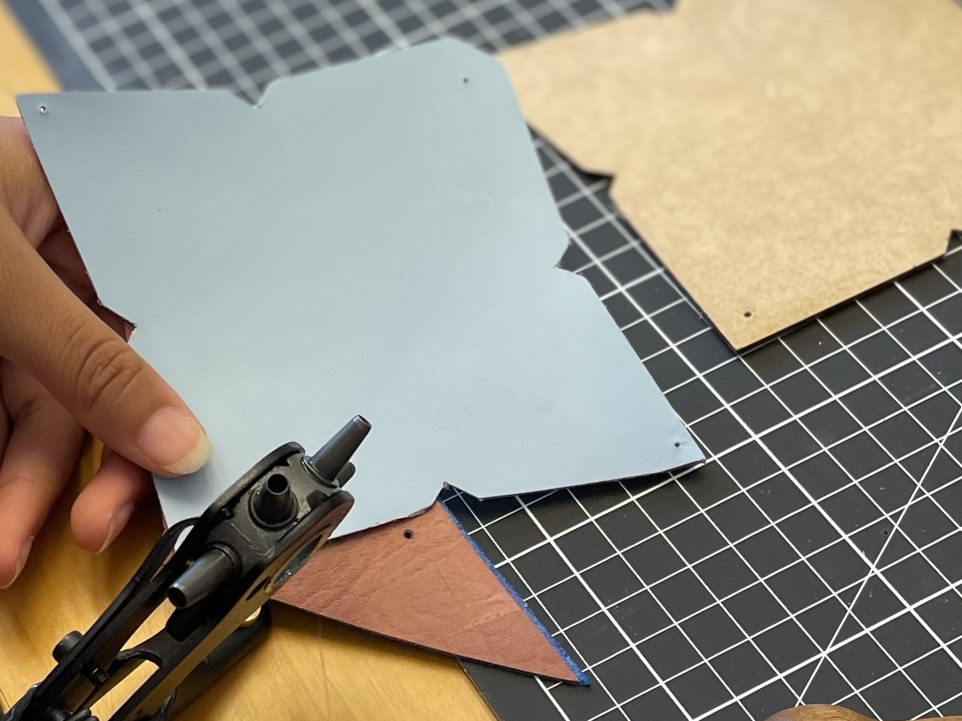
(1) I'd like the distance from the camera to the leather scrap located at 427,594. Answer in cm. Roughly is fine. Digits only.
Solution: 51
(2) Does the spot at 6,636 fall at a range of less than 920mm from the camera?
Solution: yes
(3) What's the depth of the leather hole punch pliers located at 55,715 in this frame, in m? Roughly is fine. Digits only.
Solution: 0.47
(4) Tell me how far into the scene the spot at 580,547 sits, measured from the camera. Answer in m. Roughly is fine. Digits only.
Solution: 0.52
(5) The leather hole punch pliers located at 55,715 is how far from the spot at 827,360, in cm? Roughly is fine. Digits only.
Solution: 22
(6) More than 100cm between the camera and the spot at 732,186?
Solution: no
